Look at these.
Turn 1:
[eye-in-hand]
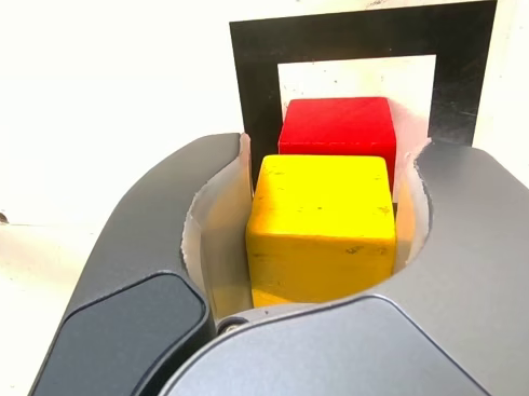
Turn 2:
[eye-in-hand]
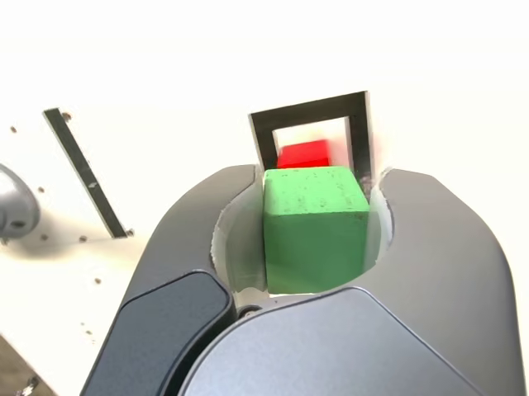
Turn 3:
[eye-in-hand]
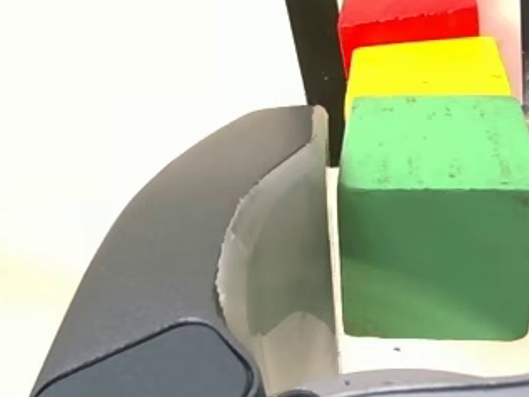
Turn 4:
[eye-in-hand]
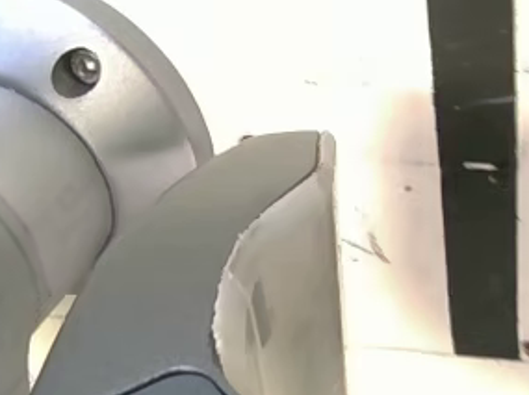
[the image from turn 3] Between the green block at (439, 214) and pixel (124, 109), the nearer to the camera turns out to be the green block at (439, 214).
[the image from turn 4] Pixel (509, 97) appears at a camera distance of 0.172 metres.
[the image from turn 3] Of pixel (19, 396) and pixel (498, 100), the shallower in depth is pixel (498, 100).
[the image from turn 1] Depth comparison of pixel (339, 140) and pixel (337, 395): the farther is pixel (339, 140).
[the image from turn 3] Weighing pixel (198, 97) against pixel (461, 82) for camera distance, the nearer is pixel (461, 82).
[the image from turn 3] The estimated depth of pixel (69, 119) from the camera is 0.271 metres.
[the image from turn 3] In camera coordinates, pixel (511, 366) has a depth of 0.309 metres.
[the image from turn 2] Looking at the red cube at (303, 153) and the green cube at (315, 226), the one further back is the red cube.
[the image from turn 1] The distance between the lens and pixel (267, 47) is 0.169 metres.
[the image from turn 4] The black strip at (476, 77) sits 0.172 metres from the camera.
